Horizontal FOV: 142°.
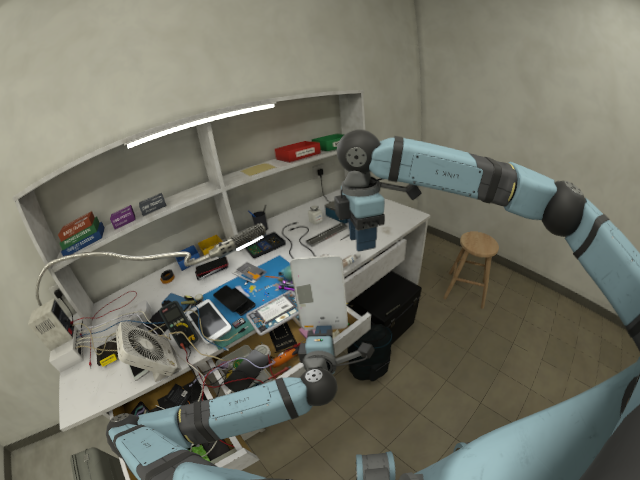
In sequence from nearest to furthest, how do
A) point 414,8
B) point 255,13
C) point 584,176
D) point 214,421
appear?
point 214,421, point 255,13, point 584,176, point 414,8

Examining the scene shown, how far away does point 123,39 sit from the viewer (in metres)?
0.604

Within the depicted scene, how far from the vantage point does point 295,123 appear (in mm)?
1316

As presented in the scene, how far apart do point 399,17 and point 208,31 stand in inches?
59.54

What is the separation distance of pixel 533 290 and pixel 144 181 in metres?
2.732

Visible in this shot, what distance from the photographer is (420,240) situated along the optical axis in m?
1.366

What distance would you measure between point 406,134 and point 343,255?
146.6cm

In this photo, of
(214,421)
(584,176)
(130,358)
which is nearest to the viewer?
(214,421)

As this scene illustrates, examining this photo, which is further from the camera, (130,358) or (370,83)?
(370,83)

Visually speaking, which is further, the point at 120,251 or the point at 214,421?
the point at 120,251

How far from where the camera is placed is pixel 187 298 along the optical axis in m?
0.868

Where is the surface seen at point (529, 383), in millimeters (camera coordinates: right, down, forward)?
(1261, 863, 1019)

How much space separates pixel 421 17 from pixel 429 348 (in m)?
2.564

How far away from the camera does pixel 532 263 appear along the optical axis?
1686mm

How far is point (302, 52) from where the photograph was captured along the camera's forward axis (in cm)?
114.9

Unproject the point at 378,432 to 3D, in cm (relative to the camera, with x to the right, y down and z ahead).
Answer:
(29.5, 97.0, 102.8)

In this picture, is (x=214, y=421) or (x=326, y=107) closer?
(x=214, y=421)

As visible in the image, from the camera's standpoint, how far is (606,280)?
0.218m

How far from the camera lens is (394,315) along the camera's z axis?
129.9 cm

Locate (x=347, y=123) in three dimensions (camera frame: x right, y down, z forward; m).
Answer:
(0.166, -0.703, 1.447)

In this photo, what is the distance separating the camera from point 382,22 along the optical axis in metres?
1.362

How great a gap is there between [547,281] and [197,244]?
8.601 feet

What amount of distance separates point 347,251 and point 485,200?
29.55 inches
